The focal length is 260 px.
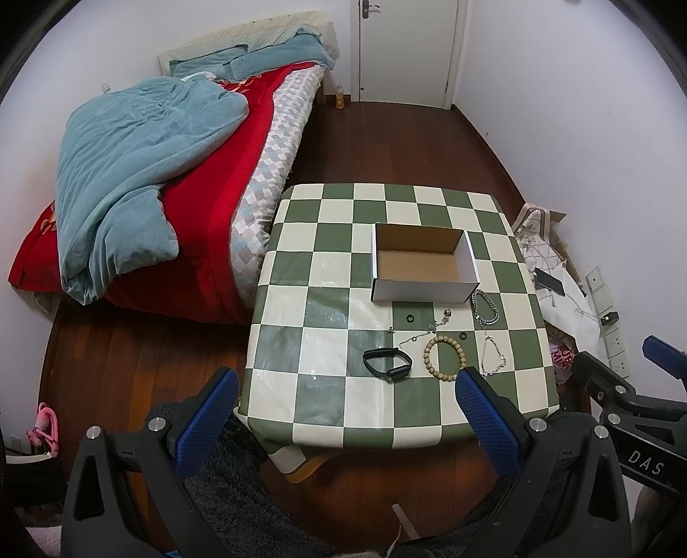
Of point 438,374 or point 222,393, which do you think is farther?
point 438,374

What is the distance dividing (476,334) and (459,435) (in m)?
0.181

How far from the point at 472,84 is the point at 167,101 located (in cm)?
208.3

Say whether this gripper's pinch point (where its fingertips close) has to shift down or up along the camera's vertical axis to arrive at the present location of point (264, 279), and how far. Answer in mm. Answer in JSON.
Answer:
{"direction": "up", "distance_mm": 57}

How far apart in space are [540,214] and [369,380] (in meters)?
0.928

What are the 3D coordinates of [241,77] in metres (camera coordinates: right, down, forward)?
(-0.709, -1.466, 1.250)

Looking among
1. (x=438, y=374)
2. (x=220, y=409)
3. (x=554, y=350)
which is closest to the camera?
(x=220, y=409)

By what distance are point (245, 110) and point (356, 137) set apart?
0.999 m

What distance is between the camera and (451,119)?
1.841m

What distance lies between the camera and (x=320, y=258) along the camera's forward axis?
0.513 metres

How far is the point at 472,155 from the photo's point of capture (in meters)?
1.519

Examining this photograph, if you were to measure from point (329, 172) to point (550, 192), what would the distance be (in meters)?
1.186

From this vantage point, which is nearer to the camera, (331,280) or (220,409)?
(220,409)

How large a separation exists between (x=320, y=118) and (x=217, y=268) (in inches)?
71.37

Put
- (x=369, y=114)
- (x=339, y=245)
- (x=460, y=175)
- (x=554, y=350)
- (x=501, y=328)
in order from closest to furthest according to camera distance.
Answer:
(x=501, y=328) → (x=339, y=245) → (x=554, y=350) → (x=460, y=175) → (x=369, y=114)

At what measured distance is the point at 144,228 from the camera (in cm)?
43.1

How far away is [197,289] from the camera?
0.595 metres

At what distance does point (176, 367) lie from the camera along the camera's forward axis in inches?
32.62

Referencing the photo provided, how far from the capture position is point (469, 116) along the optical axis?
165.5 cm

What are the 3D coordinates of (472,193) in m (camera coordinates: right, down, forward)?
(0.341, -0.263, 0.619)

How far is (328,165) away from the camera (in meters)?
1.399

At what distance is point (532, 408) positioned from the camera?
0.351 meters

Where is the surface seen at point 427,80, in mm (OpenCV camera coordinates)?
(730, -1877, 1709)

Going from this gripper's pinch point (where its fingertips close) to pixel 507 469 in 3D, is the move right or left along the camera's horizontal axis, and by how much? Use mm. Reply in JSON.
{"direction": "right", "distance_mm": 53}

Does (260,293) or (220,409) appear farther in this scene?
(260,293)

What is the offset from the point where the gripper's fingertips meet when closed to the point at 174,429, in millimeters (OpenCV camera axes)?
(-55, 10, -67)

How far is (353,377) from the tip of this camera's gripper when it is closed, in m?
0.287
